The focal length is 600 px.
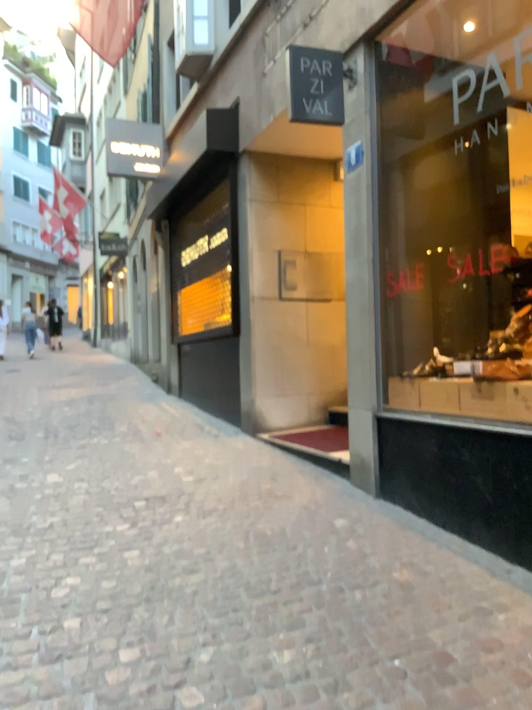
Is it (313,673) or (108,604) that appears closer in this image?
(313,673)

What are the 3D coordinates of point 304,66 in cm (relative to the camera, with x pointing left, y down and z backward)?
(-27, -191, -407)

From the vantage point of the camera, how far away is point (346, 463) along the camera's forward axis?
4418mm

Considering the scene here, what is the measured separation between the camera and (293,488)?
415cm

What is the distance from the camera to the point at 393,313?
4.05 m

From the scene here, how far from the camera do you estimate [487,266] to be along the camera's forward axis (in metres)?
4.41

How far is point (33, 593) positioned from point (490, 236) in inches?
149

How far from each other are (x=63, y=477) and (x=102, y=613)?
2.04 m

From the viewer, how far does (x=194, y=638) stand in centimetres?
229

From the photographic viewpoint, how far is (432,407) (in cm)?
354

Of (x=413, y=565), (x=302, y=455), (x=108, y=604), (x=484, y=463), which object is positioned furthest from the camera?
(x=302, y=455)

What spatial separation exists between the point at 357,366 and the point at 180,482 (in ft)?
4.96

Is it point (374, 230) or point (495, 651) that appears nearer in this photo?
point (495, 651)

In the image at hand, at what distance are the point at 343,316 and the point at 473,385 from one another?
1.21 metres

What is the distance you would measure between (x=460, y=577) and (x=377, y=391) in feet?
4.90

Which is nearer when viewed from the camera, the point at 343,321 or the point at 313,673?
the point at 313,673

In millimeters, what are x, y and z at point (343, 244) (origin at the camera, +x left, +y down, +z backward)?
(-550, -720, -4164)

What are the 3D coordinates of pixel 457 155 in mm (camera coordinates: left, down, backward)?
(-1392, -1387, -4316)

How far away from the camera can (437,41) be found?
164 inches

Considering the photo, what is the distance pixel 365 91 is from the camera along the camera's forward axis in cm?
405

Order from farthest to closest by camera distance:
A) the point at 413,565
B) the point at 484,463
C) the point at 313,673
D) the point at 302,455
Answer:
the point at 302,455 > the point at 484,463 > the point at 413,565 > the point at 313,673

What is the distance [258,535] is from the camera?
3322 mm

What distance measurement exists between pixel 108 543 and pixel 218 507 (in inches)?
30.5
